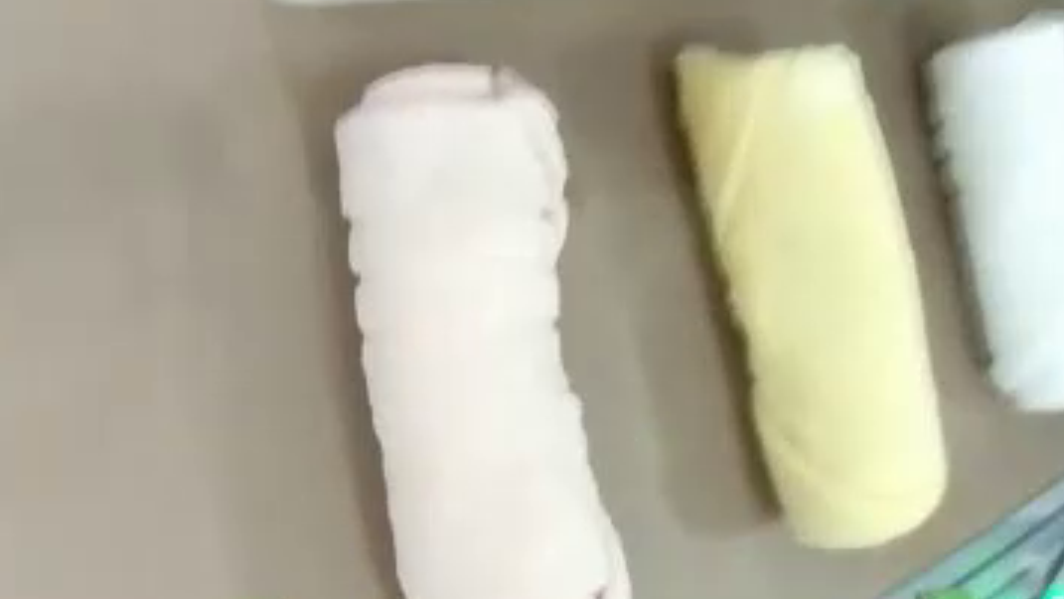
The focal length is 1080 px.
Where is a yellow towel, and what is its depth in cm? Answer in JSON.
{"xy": [782, 123], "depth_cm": 42.4}
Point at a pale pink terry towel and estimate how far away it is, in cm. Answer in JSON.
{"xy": [511, 564], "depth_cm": 33.4}
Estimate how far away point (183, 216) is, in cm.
34.7
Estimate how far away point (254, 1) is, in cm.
36.6
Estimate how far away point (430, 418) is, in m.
0.336
